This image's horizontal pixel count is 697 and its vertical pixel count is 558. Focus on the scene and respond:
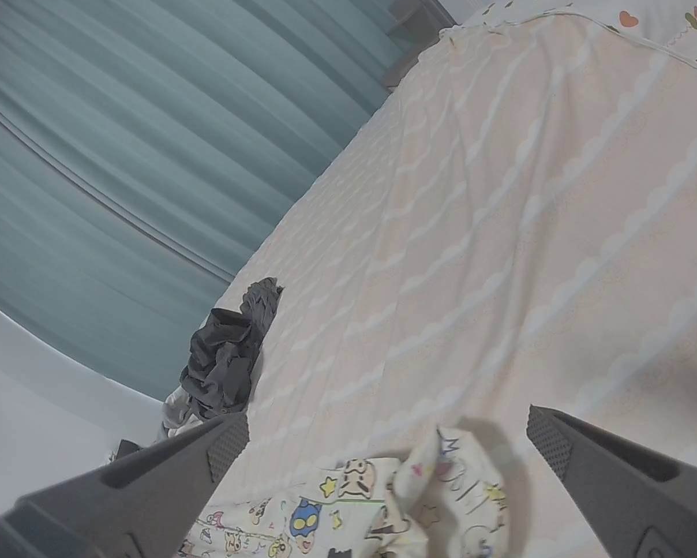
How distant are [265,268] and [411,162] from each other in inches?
29.36

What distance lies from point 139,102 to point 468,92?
61.95 inches

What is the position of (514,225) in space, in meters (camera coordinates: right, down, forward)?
(0.165, -0.053, 0.269)

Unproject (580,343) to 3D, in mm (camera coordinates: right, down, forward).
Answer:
(170, 49, 180)

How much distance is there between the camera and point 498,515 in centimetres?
15.3

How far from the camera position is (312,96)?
128.9 cm

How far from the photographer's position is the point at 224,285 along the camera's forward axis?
1817 mm

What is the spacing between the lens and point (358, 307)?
449 mm

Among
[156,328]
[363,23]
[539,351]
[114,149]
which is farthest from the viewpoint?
[156,328]

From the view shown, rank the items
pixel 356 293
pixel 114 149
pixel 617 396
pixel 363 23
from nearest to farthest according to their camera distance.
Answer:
pixel 617 396
pixel 356 293
pixel 363 23
pixel 114 149

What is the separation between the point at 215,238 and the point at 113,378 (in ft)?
5.662

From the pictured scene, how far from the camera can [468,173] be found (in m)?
0.345

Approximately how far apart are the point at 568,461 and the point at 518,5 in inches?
27.36

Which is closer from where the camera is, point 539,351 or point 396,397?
point 539,351

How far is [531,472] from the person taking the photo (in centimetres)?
16.7

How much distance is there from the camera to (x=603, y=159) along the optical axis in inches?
7.75

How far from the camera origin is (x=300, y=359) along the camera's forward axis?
516mm

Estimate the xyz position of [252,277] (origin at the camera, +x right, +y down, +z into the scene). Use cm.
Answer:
(-39.3, -0.5, 120.5)

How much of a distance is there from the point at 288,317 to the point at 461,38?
68.8 centimetres

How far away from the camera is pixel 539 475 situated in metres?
0.161

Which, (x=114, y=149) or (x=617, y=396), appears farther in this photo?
(x=114, y=149)

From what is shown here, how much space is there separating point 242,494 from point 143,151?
62.84 inches

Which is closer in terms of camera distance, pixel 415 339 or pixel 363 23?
pixel 415 339
